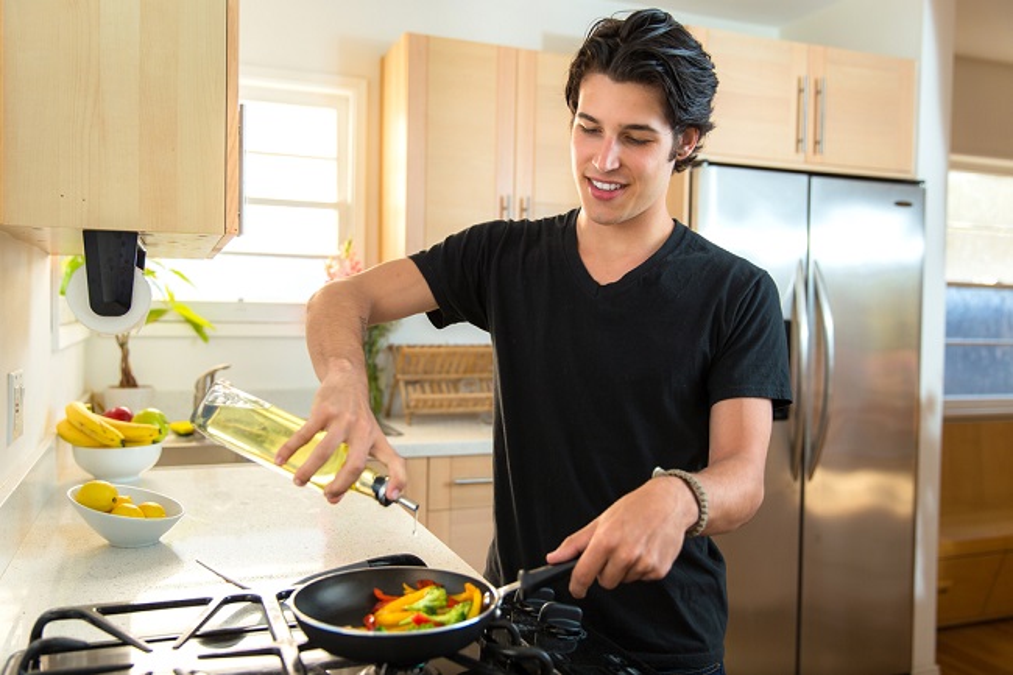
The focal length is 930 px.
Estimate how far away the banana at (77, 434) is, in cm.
195.1
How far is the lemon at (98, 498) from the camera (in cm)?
156.2
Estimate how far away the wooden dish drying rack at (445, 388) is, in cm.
334.4
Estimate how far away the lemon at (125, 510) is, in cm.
155.8
